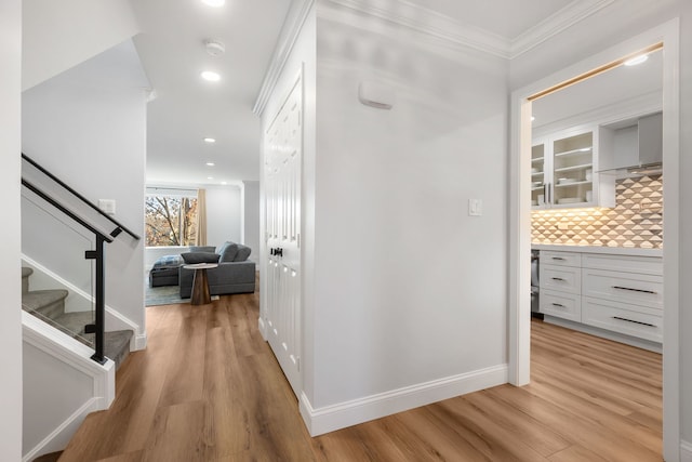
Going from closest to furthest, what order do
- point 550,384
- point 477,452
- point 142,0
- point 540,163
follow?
1. point 477,452
2. point 142,0
3. point 550,384
4. point 540,163

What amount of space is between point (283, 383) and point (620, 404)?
2254 mm

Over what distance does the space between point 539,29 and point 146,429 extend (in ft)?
11.3

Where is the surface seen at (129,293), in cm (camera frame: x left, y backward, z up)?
(204, -292, -59)

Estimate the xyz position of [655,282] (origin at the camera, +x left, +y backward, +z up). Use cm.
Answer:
(-290, -290, -49)

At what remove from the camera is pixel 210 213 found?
31.1 ft

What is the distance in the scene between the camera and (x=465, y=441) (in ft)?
5.39

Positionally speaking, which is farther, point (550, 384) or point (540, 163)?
point (540, 163)

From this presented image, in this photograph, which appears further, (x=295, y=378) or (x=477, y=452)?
(x=295, y=378)

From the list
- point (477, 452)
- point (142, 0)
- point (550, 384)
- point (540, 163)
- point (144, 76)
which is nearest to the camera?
point (477, 452)

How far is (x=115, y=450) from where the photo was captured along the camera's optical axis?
1.57 metres

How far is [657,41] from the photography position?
1.56 meters

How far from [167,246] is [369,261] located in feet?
29.3

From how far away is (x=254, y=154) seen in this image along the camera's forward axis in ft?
18.6

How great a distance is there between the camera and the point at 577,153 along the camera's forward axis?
12.6 feet

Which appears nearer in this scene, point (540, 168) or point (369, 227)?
point (369, 227)

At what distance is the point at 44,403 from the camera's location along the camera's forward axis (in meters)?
1.82

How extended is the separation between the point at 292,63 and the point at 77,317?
88.8 inches

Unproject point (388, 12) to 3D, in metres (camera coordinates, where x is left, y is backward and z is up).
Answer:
(-0.25, -1.84, 1.29)

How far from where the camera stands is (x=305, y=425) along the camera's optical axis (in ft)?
5.80

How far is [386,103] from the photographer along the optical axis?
1.83 m

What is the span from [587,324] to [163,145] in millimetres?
6473

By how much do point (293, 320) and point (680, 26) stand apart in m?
2.60
